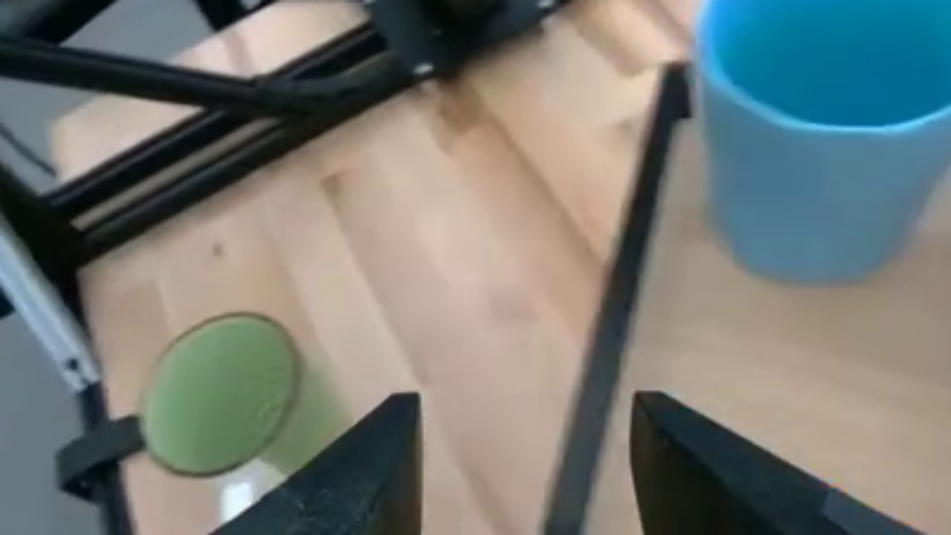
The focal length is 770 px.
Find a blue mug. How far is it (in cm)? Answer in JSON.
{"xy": [859, 31], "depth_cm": 26.5}
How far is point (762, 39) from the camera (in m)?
0.266
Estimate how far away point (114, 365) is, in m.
0.539
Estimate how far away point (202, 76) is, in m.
0.537
